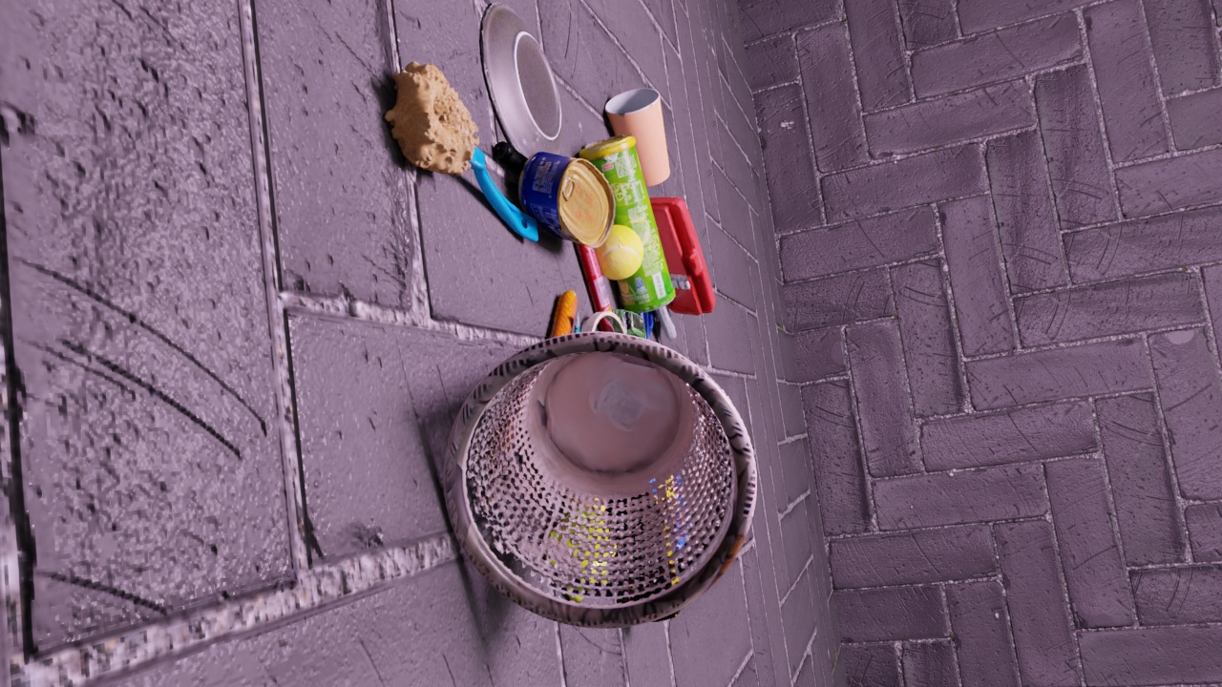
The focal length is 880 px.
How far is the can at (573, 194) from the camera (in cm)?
90.2
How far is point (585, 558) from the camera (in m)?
0.805
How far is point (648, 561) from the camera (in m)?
0.925
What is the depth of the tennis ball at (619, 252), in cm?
104.7
